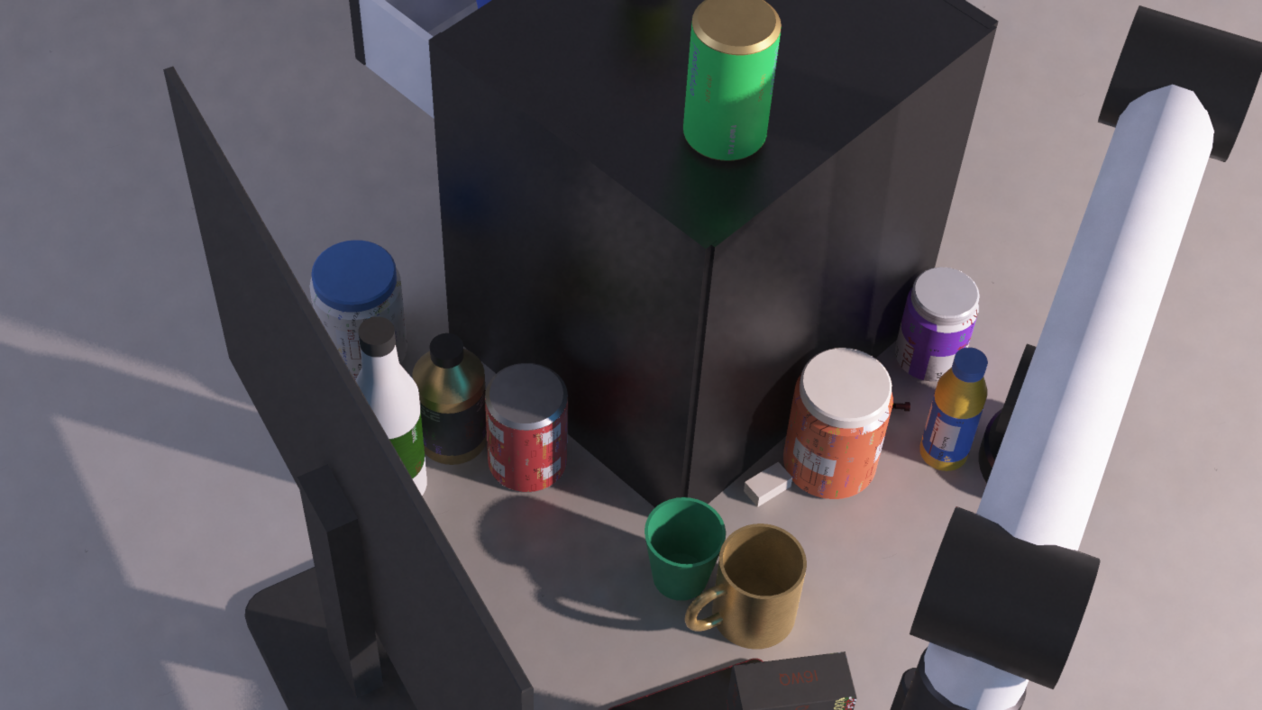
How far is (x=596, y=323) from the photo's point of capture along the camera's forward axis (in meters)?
1.60

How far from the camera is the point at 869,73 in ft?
5.00

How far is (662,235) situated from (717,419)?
24.2 cm

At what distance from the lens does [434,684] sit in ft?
4.50

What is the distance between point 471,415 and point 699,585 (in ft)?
0.85

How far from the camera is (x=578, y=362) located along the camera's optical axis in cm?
167.3

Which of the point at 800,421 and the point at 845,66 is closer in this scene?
the point at 845,66

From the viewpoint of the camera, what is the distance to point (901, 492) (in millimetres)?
1751

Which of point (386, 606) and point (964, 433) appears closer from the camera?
point (386, 606)

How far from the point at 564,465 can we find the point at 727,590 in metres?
0.23

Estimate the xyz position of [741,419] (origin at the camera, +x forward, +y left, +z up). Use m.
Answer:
(1.668, -0.099, -0.058)

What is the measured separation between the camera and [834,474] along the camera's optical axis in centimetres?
170.4

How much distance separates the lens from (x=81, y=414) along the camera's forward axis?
5.814 feet

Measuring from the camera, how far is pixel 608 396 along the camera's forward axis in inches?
65.70

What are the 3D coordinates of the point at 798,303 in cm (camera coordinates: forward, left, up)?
(160.2, -14.3, 4.4)

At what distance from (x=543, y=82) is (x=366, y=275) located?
0.32 metres
